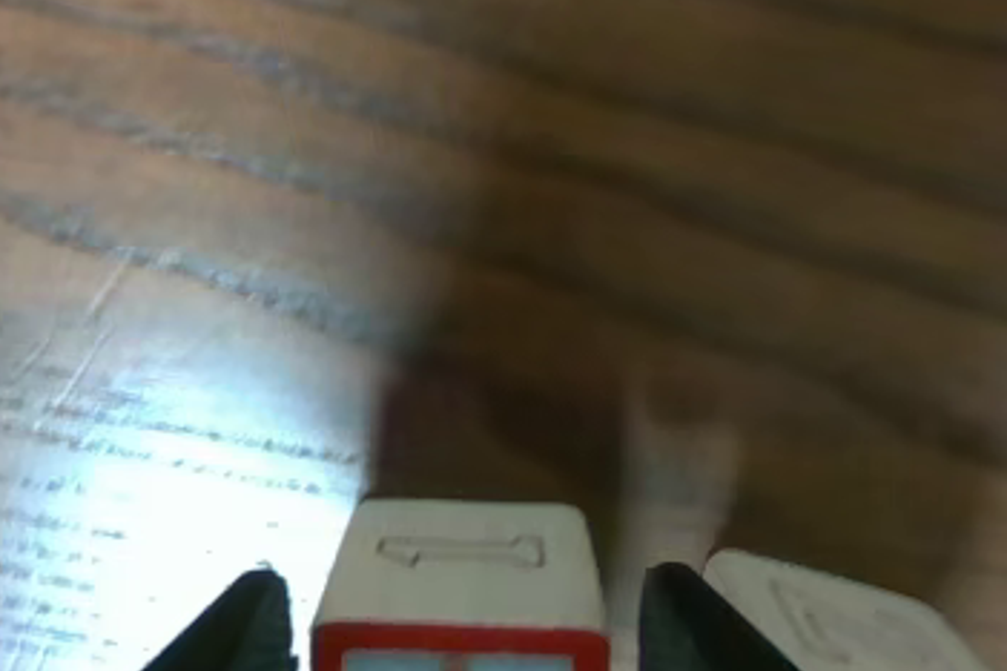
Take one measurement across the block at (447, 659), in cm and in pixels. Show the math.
Physical span ≈ 2.7 cm
Edges: (314, 659), (606, 659)
Span in pixels = 606 - 314 = 292 px
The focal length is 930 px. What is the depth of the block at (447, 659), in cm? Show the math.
Depth = focal length * physical span / span in pixels = 930 * 2.7 / 292 = 8.6 cm
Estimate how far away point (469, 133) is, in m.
0.111
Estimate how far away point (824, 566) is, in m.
0.118
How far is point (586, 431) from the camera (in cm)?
11.6
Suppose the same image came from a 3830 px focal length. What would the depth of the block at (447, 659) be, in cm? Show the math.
Depth = focal length * physical span / span in pixels = 3830 * 2.7 / 292 = 35.4 cm
